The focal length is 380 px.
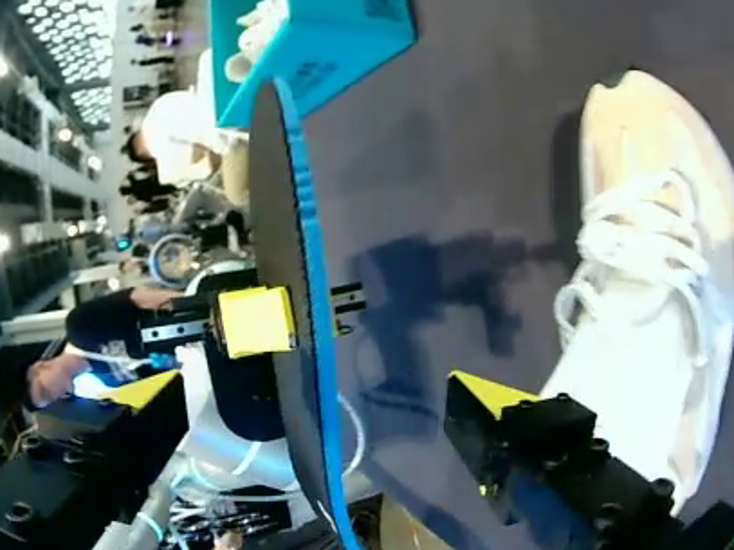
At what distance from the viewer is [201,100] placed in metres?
1.562

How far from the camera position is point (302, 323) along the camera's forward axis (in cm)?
10.7

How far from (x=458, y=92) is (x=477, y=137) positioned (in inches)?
1.85

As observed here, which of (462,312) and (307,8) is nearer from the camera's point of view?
(307,8)

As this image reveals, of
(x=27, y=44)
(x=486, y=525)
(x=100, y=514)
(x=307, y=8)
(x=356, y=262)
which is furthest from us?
(x=27, y=44)

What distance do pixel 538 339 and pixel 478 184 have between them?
0.144 m

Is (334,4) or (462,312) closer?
(334,4)

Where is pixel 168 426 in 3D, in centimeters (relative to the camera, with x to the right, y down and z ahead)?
(-5.7, 4.7, 9.5)

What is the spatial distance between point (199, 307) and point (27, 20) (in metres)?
8.539

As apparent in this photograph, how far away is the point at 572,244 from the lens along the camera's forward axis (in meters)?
0.253

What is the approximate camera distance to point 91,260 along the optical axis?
20.153 feet

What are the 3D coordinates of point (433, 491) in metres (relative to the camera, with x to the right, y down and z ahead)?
(0.100, 0.298, 0.458)

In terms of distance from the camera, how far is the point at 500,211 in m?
0.308

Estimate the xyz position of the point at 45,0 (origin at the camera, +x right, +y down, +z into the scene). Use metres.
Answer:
(-5.754, -4.971, 3.620)

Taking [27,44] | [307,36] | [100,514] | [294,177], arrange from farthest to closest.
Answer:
[27,44]
[307,36]
[294,177]
[100,514]

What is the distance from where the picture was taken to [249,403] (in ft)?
0.701

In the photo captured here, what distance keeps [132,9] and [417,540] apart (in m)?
8.389

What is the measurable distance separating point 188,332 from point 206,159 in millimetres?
2321

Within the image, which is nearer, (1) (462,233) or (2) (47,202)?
(1) (462,233)

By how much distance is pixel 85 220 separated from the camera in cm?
603.8

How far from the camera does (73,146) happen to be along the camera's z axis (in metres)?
5.664

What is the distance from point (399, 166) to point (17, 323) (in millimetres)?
7657

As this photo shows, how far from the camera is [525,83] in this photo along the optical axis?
251 millimetres
